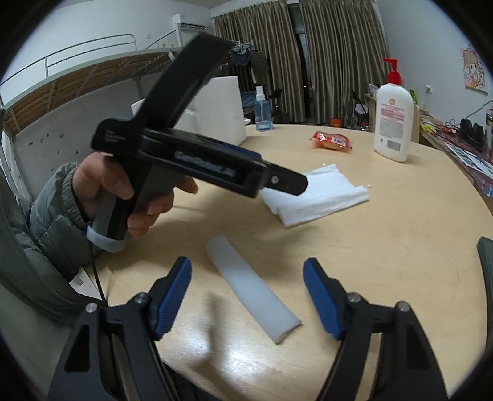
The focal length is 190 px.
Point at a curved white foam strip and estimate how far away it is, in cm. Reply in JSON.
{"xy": [267, 309], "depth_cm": 11.3}
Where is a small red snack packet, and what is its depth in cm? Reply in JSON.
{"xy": [322, 139], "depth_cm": 32.0}
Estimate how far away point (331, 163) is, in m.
0.28
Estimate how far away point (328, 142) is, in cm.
31.6
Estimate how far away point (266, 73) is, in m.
2.86
